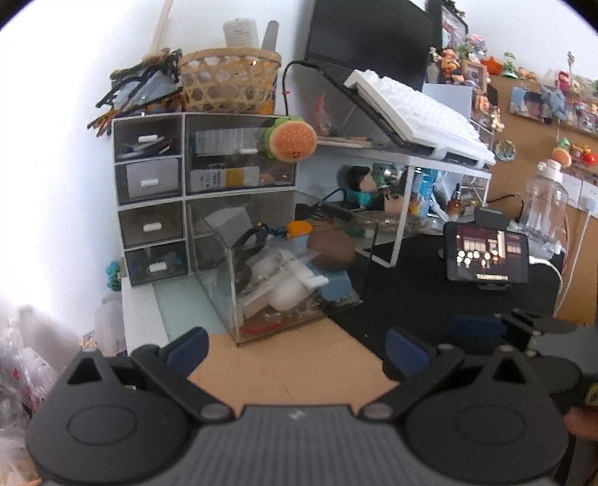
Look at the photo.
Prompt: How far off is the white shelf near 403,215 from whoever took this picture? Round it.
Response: 32 centimetres

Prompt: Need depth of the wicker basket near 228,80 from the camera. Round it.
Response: 22 centimetres

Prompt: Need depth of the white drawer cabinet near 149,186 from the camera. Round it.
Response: 25 centimetres

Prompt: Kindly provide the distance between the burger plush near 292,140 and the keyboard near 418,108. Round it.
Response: 19 centimetres

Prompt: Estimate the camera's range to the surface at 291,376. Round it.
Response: 19 centimetres

